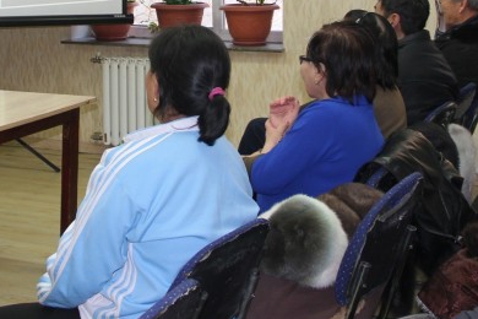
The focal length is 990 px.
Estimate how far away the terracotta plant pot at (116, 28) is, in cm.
644.9
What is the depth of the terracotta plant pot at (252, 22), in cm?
605.9
